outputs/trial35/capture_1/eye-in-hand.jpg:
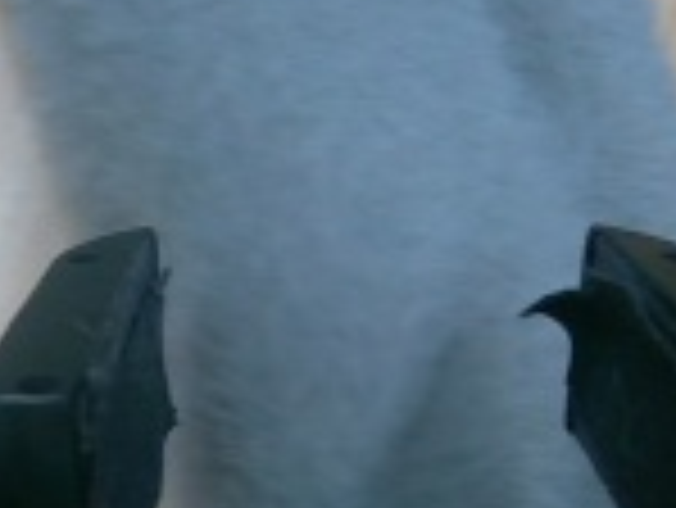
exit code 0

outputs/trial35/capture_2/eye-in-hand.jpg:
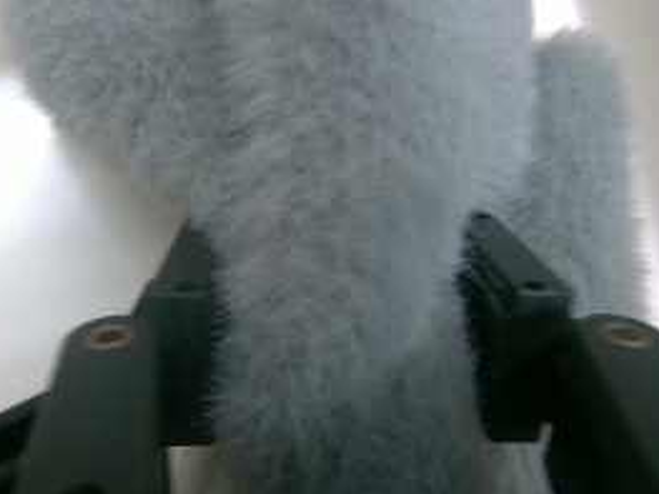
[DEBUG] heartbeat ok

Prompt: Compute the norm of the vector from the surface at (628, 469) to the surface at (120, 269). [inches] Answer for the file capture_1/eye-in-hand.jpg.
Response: Best guess: 2.1 inches.

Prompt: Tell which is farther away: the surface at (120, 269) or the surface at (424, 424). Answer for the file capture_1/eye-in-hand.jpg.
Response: Probably the surface at (424, 424).

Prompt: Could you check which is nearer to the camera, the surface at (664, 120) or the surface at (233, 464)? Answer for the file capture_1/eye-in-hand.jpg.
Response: It's the surface at (233, 464).

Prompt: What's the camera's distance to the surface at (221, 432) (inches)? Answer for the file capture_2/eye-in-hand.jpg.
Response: The camera is 3.2 inches from the surface at (221, 432).

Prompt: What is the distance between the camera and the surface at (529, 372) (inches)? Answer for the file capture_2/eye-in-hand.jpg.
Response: It's 3.2 inches away.

